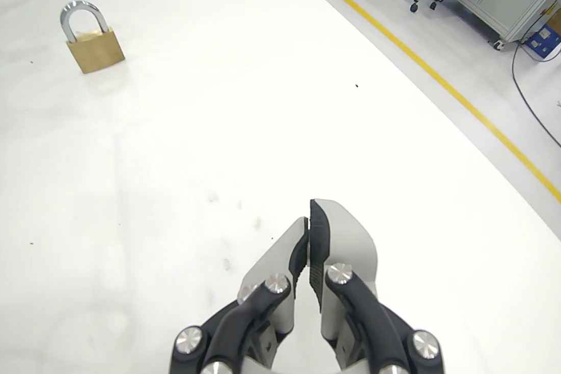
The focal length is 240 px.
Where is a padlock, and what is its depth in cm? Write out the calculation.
Position in the image: (92, 46)
Edges: (71, 1), (105, 68)
Apparent size = sqrt((105 - 71)^2 + (68 - 1)^2) = 75 px
Real size: about 6.2 cm
Depth = focal length * real size / apparent size = 240 * 6.2 / 75 = 19.8 cm
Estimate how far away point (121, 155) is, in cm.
20.6
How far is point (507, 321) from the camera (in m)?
0.212
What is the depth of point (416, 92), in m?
0.320
